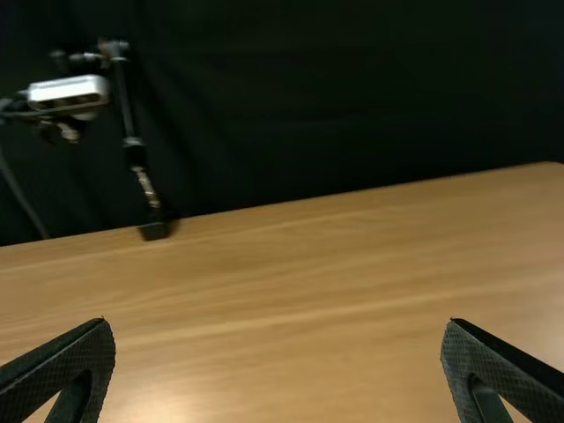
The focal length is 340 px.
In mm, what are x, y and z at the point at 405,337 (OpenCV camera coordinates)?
(144, 139, 379)

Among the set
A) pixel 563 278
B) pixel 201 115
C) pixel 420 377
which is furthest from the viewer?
pixel 201 115

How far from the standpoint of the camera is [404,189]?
1.919 ft

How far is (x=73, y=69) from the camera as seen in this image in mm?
525

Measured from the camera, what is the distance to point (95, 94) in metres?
0.40

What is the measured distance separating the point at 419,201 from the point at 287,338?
1.033 feet

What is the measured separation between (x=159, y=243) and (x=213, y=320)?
0.646ft

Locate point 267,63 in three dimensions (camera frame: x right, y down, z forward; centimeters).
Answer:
(-1.5, -25.2, 57.2)

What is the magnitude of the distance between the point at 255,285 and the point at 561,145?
63.5 cm

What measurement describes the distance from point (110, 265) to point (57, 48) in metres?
0.35

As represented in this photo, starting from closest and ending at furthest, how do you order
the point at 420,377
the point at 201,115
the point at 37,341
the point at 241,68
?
the point at 420,377, the point at 37,341, the point at 241,68, the point at 201,115

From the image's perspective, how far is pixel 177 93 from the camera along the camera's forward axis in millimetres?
607

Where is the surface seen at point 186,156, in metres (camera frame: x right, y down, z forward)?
(-0.179, -0.113, 0.681)

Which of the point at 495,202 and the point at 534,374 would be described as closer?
the point at 534,374

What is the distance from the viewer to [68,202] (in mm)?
737

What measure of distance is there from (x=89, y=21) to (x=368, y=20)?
0.44 metres

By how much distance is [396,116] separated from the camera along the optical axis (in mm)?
618

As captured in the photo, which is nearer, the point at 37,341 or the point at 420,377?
the point at 420,377

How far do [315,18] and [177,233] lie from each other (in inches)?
16.23

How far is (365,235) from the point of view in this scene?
51.3 centimetres

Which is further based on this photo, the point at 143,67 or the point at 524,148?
the point at 524,148

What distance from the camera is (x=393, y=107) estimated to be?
60.8cm

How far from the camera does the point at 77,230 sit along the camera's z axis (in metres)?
0.78
